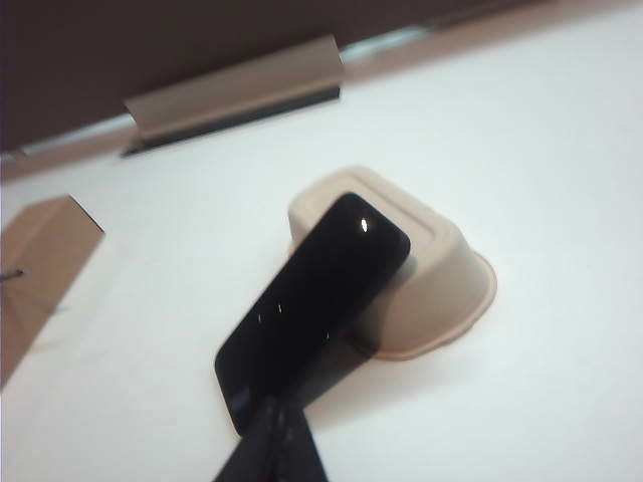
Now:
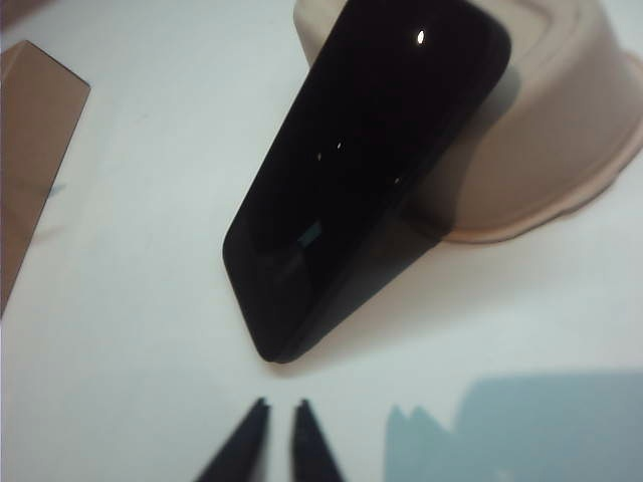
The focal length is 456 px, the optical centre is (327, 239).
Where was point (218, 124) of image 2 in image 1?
[216, 271]
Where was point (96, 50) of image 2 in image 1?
[114, 207]
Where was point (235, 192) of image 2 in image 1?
[226, 320]
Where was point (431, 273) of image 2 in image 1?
[365, 378]
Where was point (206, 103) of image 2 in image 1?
[208, 257]
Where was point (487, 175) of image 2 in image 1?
[400, 313]
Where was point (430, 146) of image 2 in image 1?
[368, 291]
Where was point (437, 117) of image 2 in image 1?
[372, 276]
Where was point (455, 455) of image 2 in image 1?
out of view
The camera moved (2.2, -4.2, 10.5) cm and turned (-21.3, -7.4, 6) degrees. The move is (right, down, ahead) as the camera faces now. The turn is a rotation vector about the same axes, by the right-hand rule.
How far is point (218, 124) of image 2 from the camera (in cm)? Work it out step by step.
Same point in image 1: (216, 271)
Lens distortion: small
With the camera's turn undone = (216, 271) rotated by (21.3, 7.4, -6) degrees = (269, 107)
Disparity in x = 269 - 218 = 51 px
Pixels from centre = 269 - 327 = -58 px
Depth = (focal length * move right - pixels from centre * move ahead) / disparity = (456 * 2.2 - (-58) * 10.5) / 51 = (1003.2 - (-609)) / 51 = 1612.2 / 51 = 31.6 cm
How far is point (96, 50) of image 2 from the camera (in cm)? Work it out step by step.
Same point in image 1: (114, 207)
Lens distortion: small
With the camera's turn undone = (114, 207) rotated by (21.3, 7.4, -6) degrees = (156, 52)
Disparity in x = 156 - 96 = 60 px
Pixels from centre = 156 - 327 = -171 px
Depth = (focal length * move right - pixels from centre * move ahead) / disparity = (456 * 2.2 - (-171) * 10.5) / 60 = (1003.2 - (-1795.5)) / 60 = 2798.7 / 60 = 46.6 cm
